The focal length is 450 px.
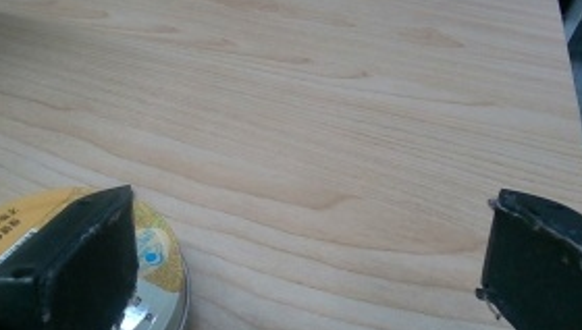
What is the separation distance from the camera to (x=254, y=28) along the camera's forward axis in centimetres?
28.5

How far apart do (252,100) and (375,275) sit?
0.11m

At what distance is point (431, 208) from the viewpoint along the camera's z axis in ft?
0.58

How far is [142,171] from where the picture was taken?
179 mm

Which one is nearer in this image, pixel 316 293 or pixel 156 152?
pixel 316 293

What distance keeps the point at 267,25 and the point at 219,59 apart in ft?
0.17

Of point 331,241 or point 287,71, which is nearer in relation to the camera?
point 331,241

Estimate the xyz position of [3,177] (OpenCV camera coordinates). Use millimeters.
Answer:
(-112, 5, 169)

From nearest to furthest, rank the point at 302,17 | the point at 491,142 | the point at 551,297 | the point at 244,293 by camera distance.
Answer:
1. the point at 551,297
2. the point at 244,293
3. the point at 491,142
4. the point at 302,17

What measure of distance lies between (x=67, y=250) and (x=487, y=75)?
9.82 inches

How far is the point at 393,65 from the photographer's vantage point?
0.858ft

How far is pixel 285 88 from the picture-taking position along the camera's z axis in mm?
234

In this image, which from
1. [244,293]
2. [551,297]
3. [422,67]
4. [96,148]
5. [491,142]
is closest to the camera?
[551,297]

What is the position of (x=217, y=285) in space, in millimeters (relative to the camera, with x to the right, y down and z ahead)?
(-24, 39, 142)

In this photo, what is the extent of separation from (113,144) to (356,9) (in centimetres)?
20.1

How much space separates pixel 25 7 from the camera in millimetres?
285

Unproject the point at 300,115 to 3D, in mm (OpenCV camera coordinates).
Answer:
(4, -23, 217)

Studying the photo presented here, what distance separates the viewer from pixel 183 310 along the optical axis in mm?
116

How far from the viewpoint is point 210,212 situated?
0.17 meters

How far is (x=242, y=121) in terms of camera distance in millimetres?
210

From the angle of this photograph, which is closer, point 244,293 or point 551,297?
point 551,297

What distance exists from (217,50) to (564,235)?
0.22m

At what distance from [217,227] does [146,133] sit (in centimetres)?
6.4
